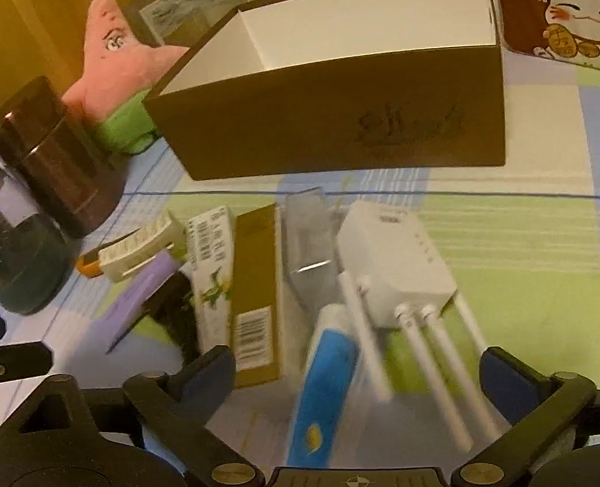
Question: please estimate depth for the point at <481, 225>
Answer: 31.0 centimeters

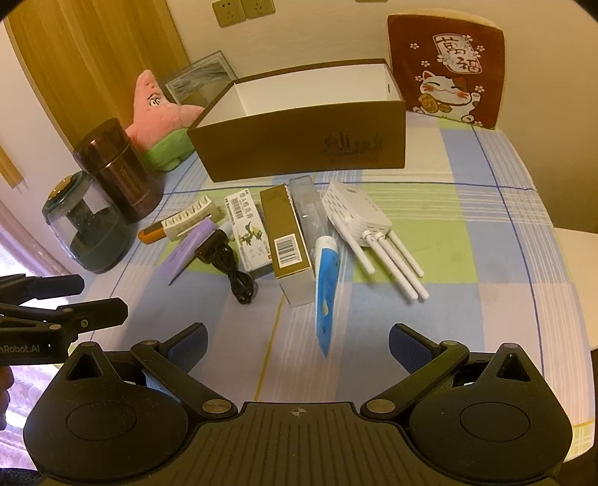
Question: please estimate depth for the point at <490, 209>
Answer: 32.5 centimeters

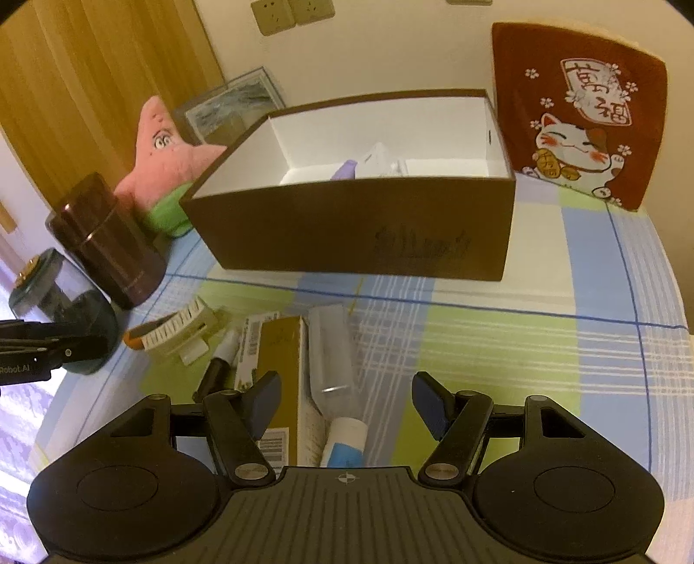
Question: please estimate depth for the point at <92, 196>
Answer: 30.7 centimeters

